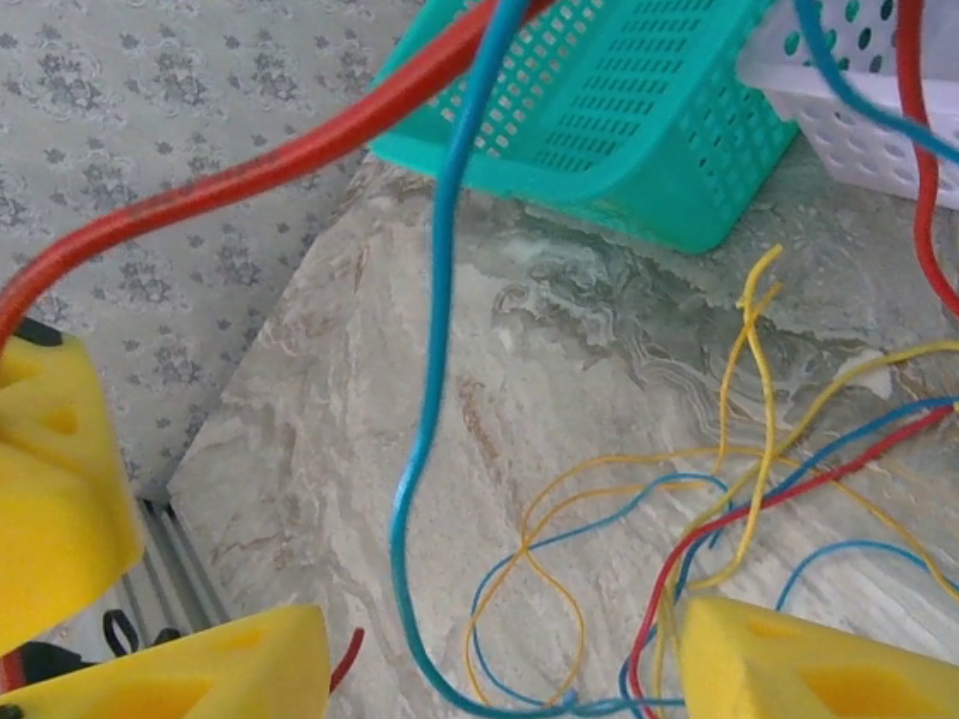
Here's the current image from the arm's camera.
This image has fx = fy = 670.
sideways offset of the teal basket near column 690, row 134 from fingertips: Right 7 centimetres
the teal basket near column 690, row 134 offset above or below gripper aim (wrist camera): Up 5 centimetres
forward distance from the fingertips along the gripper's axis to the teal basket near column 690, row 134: 20 centimetres
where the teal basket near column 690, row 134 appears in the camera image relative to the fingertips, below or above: Above
